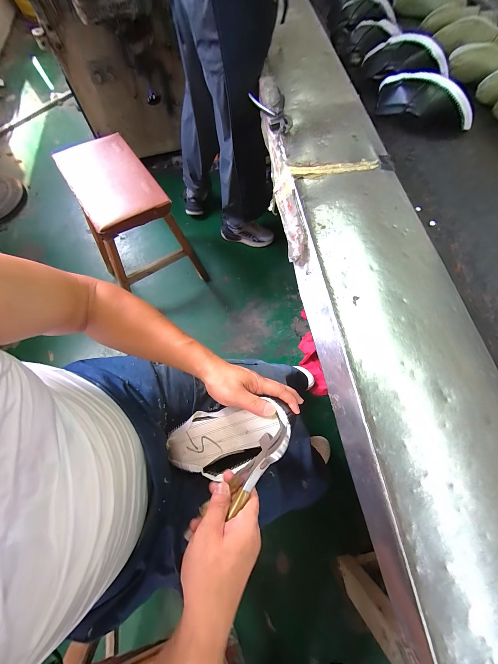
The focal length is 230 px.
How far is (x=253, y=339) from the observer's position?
3.449 ft

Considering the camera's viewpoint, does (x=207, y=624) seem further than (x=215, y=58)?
No

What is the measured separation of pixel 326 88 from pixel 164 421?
83.1cm

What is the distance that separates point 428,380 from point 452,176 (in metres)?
0.508

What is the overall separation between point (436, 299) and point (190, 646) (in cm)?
50.6

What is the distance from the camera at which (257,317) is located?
1.081m

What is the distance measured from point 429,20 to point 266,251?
0.839 m

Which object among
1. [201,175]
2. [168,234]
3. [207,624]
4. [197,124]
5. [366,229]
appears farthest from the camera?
[168,234]

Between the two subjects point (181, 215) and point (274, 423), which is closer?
point (274, 423)

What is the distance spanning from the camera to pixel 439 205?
1.655ft

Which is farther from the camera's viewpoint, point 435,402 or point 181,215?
point 181,215

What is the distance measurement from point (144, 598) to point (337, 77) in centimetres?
109.6

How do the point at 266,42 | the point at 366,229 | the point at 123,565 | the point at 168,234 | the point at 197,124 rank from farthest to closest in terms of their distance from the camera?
the point at 168,234 → the point at 197,124 → the point at 266,42 → the point at 366,229 → the point at 123,565

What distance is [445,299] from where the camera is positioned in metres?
0.379

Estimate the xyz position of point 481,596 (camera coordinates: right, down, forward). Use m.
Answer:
(0.254, 0.290, 0.257)

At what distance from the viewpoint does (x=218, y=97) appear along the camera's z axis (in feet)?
2.187

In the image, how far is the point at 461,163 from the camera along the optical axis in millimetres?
549

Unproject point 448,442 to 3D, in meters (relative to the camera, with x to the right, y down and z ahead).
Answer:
(0.265, 0.146, 0.312)

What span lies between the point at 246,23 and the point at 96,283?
647mm

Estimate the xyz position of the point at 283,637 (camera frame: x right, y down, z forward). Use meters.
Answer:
(0.105, 0.919, 0.707)

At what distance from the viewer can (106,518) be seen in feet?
0.906

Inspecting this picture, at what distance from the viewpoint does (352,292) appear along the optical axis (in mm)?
390

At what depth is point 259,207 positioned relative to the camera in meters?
0.980
